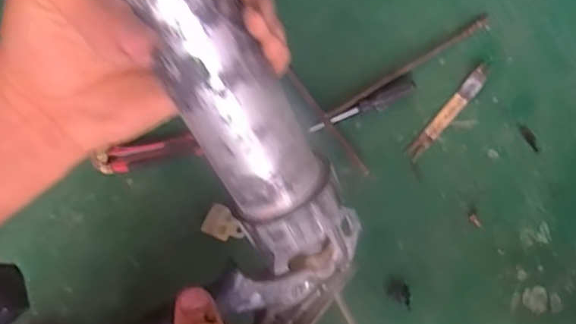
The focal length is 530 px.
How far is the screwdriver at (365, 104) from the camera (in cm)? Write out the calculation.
Opposite edges: (310, 132), (411, 75)
Physical size across the view ≈ 15.8 cm
Apparent size = √((411 - 310)² + (132 - 75)²) = 116 px
Depth = focal length × physical size / apparent size = 530 × 15.8 / 116 = 72.2 cm
